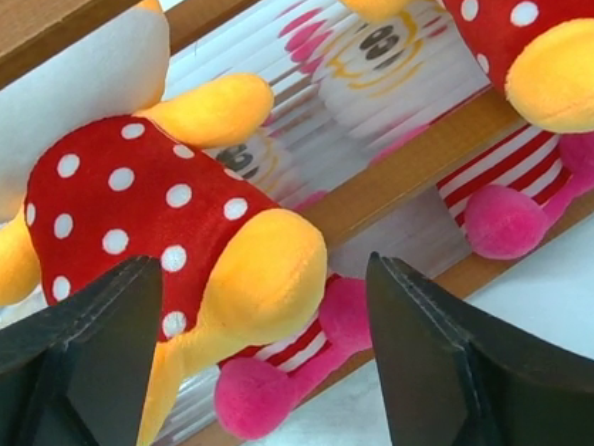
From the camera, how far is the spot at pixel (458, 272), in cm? 35.1 centimetres
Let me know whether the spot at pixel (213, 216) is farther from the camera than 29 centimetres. No
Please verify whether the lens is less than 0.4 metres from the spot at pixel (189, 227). Yes
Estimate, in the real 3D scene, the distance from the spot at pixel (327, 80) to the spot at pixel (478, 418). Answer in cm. 28.9 centimetres
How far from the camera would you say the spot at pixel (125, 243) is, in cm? 17.1 centimetres
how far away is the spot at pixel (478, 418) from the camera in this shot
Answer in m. 0.077 metres
